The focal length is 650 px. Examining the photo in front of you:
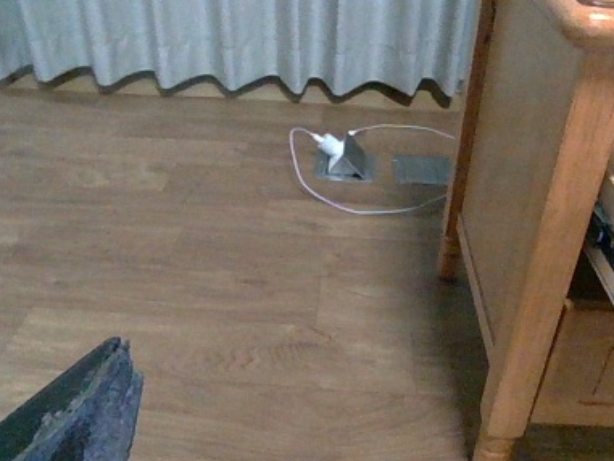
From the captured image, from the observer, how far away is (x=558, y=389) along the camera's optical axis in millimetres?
588

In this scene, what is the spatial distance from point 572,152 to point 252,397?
0.506 m

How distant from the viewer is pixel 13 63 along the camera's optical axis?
1571 millimetres

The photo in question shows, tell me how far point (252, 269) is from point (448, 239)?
1.006ft

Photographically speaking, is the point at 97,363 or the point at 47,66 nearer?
the point at 97,363

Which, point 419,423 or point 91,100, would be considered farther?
point 91,100

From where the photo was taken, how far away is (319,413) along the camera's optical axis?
0.773 metres

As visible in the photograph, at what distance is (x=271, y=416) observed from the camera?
771 millimetres

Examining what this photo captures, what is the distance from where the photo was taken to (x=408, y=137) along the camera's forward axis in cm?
143.1

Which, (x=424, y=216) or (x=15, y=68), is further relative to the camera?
(x=15, y=68)

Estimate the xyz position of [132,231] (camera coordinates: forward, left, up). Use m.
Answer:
(1.090, 0.291, -0.001)

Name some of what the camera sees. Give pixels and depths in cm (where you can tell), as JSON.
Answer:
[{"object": "white cord", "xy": [339, 153]}, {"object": "floor", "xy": [141, 260], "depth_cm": 102.7}]

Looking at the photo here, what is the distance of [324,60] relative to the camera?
1540 millimetres

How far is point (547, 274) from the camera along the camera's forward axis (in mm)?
508

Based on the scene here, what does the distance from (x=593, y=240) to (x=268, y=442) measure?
436 mm

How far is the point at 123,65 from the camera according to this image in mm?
1563

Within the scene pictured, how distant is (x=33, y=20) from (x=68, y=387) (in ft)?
5.196

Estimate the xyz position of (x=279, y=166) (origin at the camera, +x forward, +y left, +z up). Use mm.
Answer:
(1297, 54, 128)
